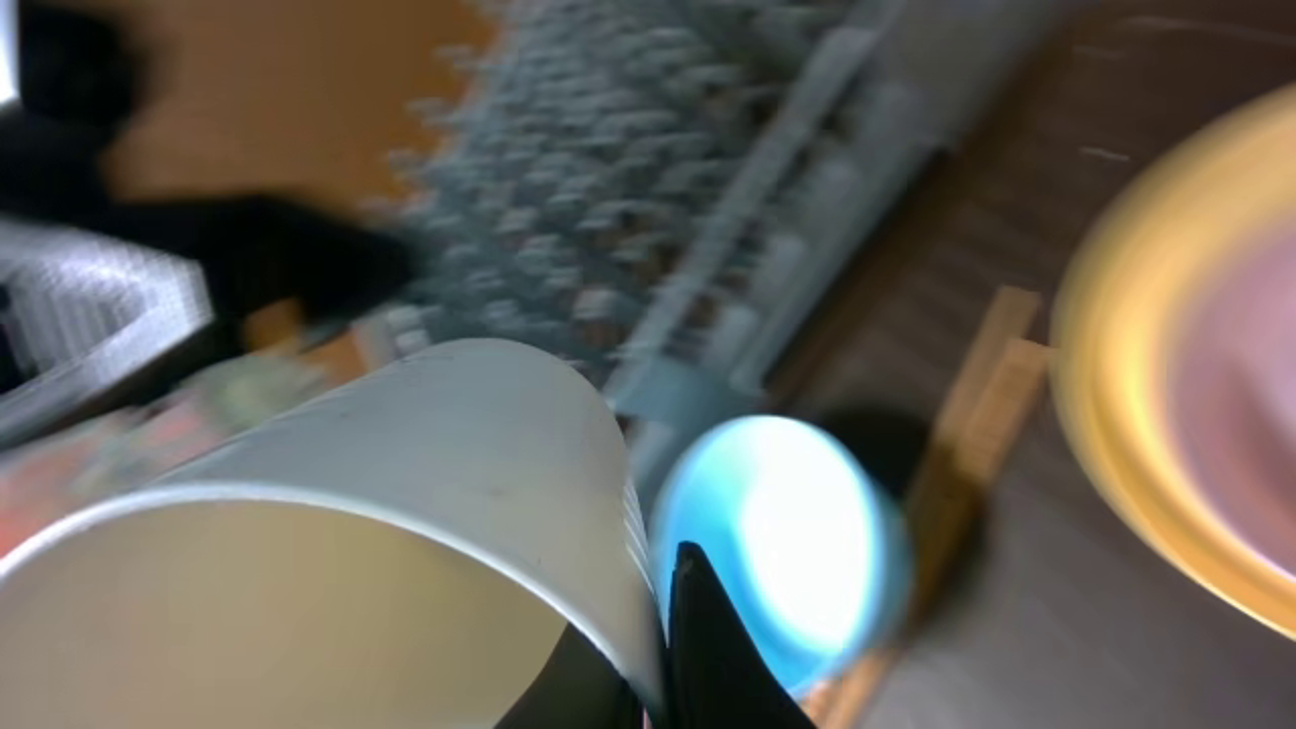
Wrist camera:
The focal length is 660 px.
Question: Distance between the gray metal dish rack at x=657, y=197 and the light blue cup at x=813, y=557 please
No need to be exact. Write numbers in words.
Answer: Twenty-six centimetres

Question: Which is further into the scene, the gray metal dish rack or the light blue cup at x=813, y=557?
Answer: The gray metal dish rack

